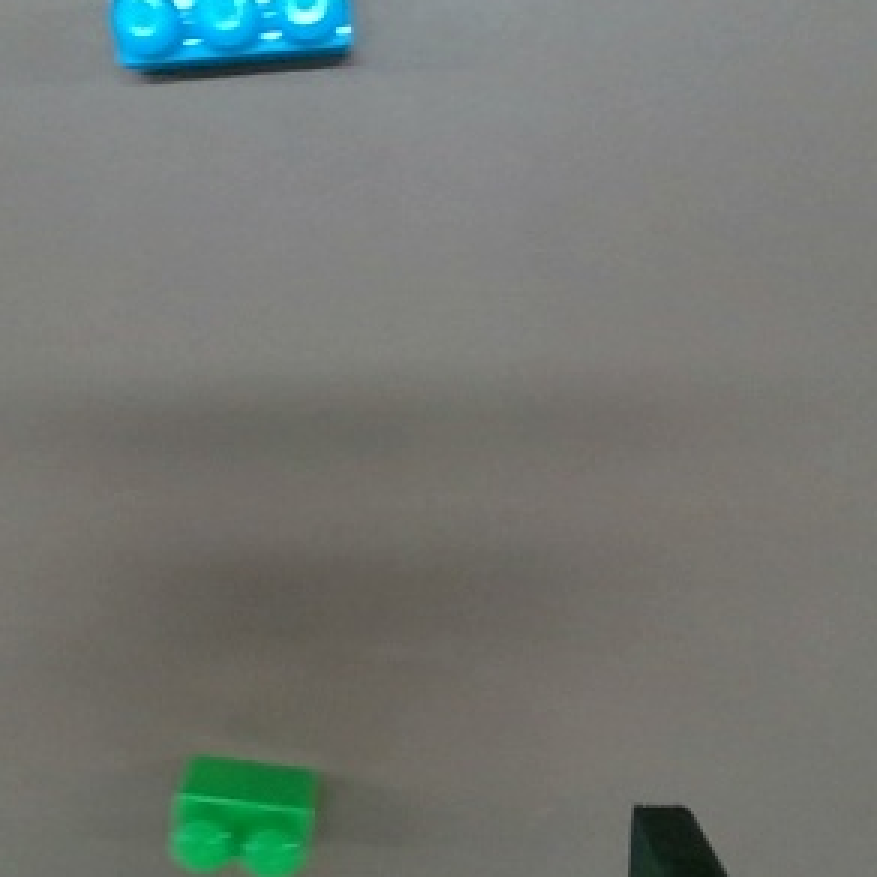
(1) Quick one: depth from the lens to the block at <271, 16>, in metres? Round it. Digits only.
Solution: 0.46
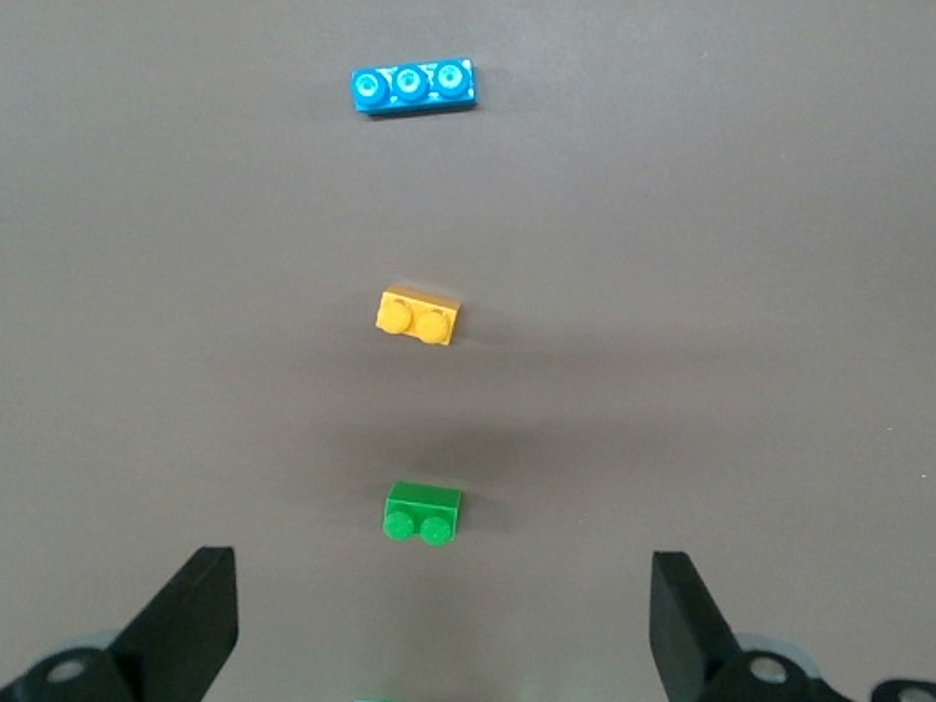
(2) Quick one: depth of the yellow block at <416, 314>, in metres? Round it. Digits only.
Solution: 0.57
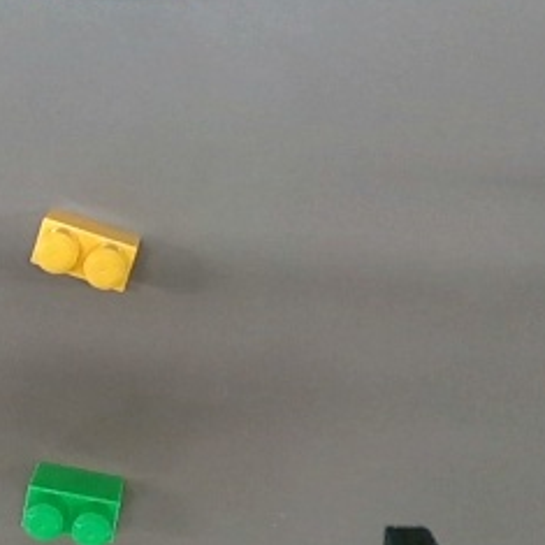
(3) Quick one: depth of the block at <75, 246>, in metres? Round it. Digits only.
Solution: 0.56
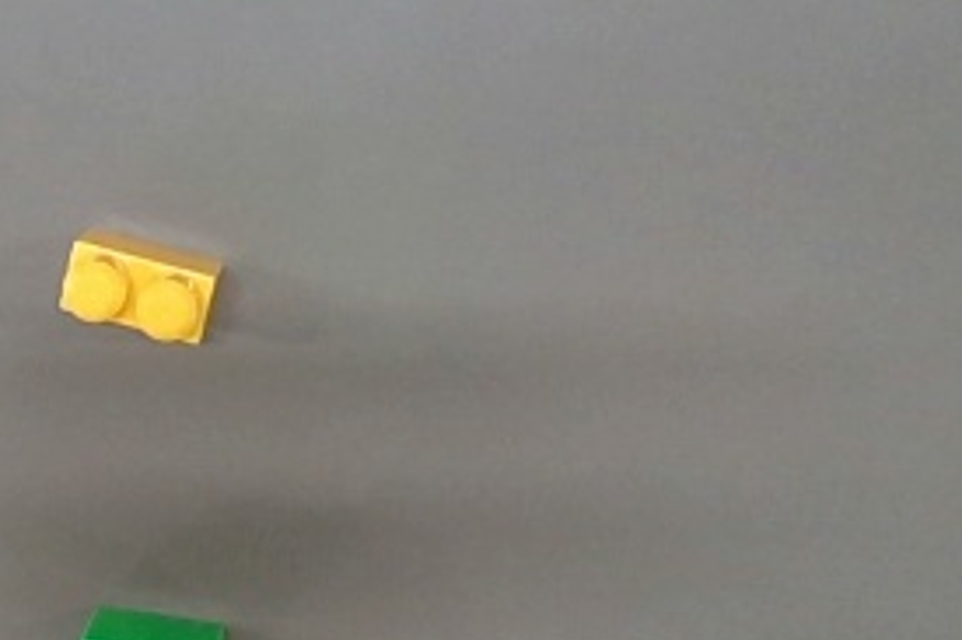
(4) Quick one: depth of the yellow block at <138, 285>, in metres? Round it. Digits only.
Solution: 0.57
